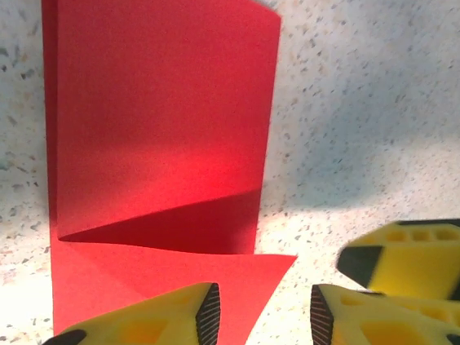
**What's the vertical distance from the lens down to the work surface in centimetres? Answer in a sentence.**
It's 12.9 cm up.

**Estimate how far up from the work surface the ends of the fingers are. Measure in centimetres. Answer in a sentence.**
The tips are 6.7 cm up.

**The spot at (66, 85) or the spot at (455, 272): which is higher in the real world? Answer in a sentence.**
The spot at (455, 272) is higher.

